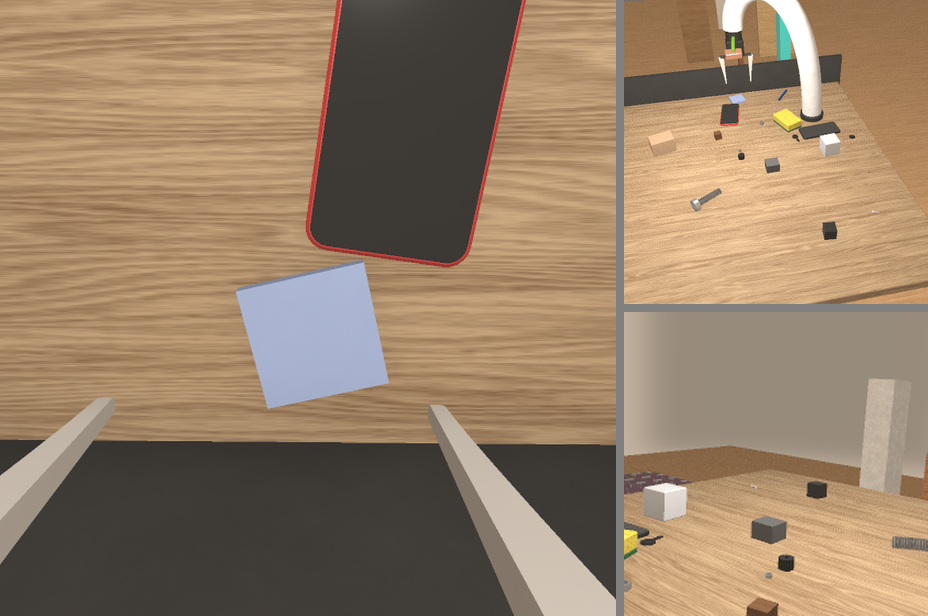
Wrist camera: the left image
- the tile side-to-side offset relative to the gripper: Right 0.013 meters
